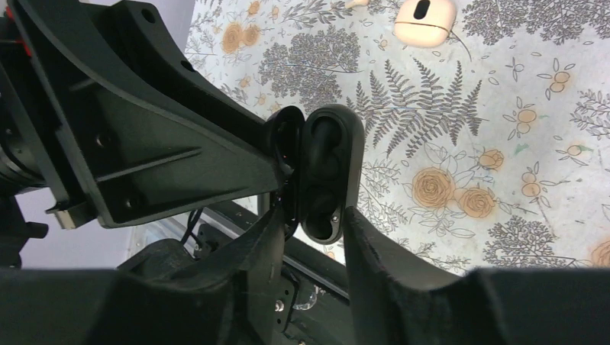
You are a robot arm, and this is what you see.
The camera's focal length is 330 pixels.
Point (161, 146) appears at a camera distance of 14.2 cm.
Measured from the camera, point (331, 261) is 37.8 cm away.
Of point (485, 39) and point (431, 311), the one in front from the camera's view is point (431, 311).
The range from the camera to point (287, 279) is 40.5 cm.
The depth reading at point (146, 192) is 15.3 cm.
